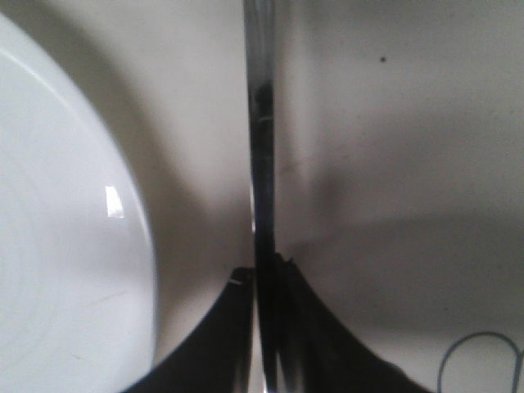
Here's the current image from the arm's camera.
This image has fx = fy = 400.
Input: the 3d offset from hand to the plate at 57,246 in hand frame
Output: About 70 millimeters left, 5 millimeters up and 21 millimeters forward.
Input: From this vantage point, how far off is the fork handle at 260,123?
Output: Estimated at 121 millimeters.
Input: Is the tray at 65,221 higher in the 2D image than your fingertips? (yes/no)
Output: Yes.
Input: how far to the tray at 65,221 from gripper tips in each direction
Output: Go 66 millimeters left, 14 millimeters up and 22 millimeters forward.
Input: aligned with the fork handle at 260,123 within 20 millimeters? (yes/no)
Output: No.
